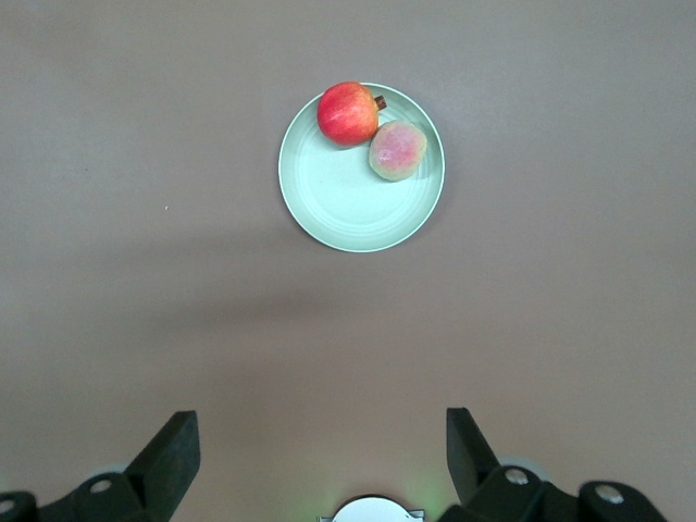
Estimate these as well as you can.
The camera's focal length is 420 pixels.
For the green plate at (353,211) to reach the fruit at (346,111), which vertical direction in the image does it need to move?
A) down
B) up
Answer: B) up
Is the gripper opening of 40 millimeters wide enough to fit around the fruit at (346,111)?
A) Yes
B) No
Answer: B) No
